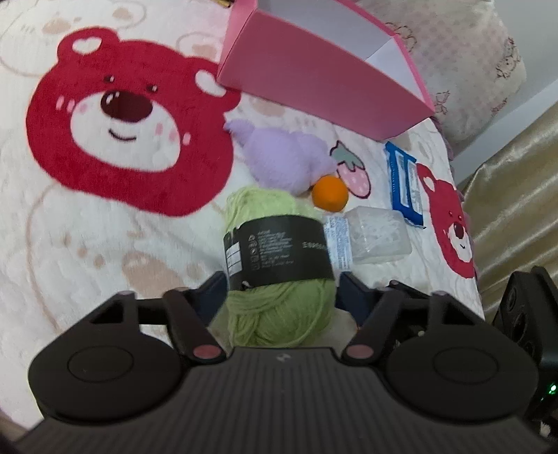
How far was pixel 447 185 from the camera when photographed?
485 millimetres

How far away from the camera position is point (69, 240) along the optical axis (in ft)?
0.468

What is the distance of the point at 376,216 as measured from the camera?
28.8 cm

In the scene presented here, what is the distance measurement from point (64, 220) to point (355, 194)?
314 millimetres

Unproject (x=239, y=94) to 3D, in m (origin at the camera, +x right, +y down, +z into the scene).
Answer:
(-0.051, -0.143, 0.284)

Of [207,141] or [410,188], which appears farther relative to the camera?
[410,188]

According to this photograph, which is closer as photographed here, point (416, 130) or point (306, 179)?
point (306, 179)

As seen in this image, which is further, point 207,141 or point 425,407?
point 207,141

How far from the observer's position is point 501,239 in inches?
25.37

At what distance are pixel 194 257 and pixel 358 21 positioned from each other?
18.06 inches

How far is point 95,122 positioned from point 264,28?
0.586 ft

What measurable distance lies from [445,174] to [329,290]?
0.494 m

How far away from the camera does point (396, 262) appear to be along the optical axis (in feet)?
1.046

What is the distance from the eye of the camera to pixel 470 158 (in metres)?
0.866

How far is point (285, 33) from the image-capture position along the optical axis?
20.5 centimetres

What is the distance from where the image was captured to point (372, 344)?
6.3cm

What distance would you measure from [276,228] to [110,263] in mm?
124

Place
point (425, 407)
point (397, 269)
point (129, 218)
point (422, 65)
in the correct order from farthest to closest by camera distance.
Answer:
point (422, 65) → point (397, 269) → point (129, 218) → point (425, 407)

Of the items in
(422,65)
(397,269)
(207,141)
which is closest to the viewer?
(207,141)

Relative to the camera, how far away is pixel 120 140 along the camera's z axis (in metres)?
0.193

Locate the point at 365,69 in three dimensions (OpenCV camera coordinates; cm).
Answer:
(9.3, -16.2, 24.9)

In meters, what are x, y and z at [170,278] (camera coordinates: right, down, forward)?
(-0.083, 0.047, 0.178)

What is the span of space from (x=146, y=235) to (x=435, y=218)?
17.60 inches
